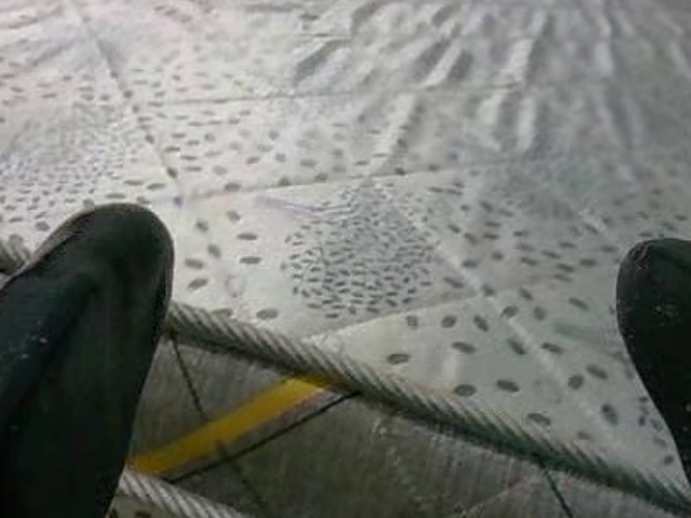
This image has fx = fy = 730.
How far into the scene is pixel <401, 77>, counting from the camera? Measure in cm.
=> about 49.2 cm
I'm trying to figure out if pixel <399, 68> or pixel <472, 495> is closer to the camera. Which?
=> pixel <472, 495>
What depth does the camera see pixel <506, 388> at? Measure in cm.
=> about 26.4 cm
